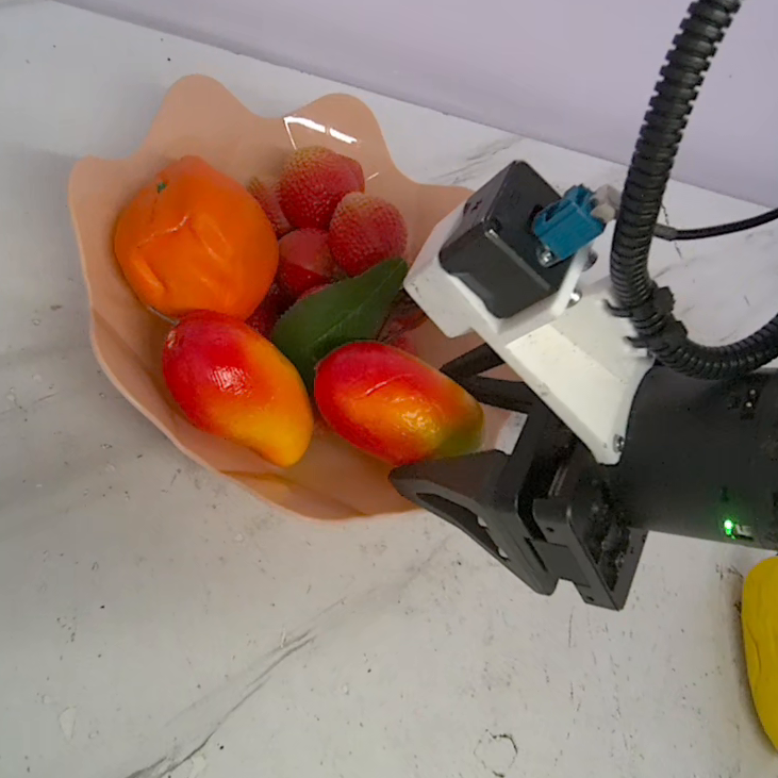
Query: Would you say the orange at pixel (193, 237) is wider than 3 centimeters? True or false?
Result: True.
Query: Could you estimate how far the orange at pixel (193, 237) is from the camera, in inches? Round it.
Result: 12 inches or so.
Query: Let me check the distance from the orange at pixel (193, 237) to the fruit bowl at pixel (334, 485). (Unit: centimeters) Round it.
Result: They're about 12 centimeters apart.
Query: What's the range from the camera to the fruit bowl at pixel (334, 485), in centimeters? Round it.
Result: That's 34 centimeters.
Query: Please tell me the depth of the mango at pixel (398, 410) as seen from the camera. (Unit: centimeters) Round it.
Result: It's 31 centimeters away.
